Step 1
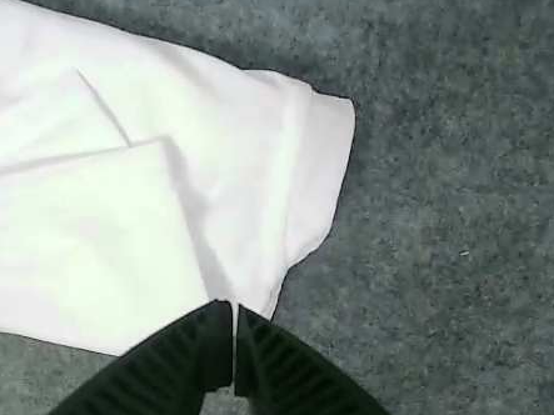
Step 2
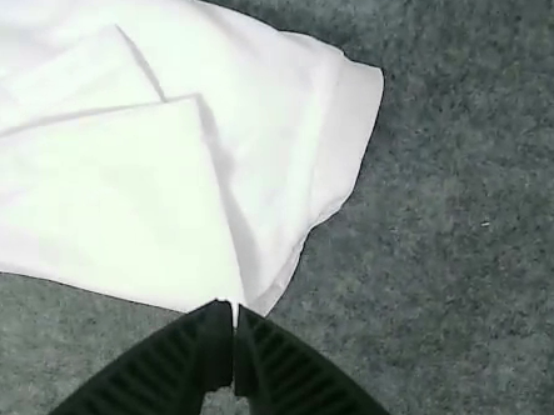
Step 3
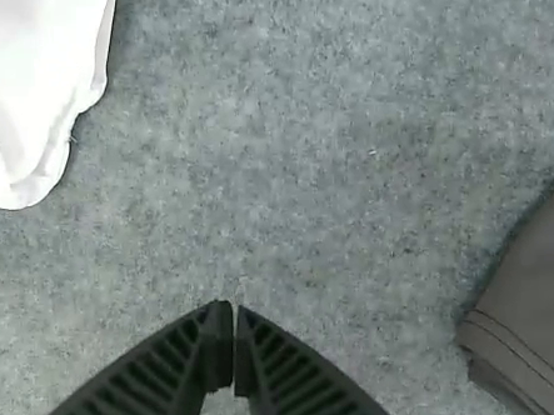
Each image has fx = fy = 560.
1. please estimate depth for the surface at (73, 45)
25.7 cm.
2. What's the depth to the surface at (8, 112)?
25.5 cm.
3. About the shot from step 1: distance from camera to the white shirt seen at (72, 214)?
22.7 cm.
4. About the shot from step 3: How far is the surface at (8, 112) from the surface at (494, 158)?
24.0 cm.
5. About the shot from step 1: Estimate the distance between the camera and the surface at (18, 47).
21.6 cm.
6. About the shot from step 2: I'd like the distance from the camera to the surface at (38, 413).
25.5 cm.
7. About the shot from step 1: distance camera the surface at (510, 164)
23.2 cm.
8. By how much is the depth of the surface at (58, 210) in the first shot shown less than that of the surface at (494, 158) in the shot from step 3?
7.5 cm.
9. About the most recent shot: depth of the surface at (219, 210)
28.1 cm.
